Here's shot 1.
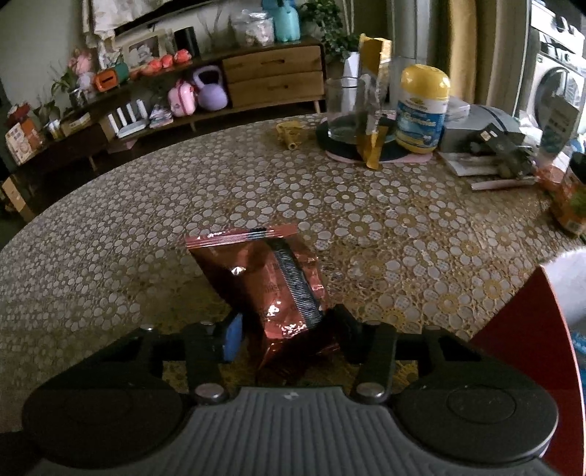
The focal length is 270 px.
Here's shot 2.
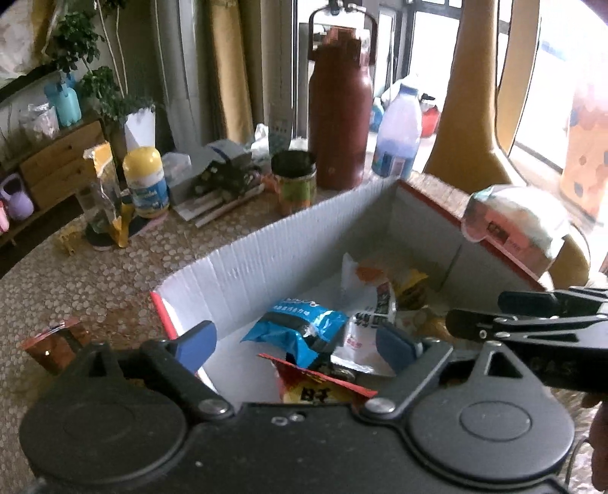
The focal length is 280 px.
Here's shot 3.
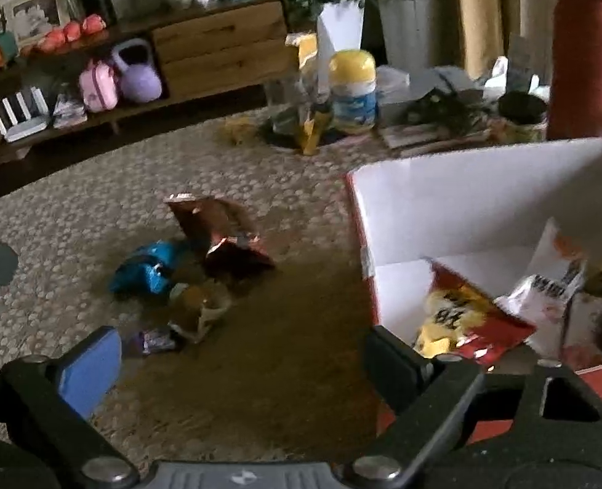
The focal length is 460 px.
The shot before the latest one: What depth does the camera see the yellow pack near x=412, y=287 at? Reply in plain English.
Depth: 273mm.
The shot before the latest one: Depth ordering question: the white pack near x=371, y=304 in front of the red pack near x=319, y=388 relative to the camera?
no
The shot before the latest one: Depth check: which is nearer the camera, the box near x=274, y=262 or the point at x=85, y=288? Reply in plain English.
The box near x=274, y=262, it seems.
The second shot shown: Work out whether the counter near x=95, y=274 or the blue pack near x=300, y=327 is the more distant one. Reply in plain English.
The counter is the more distant one.
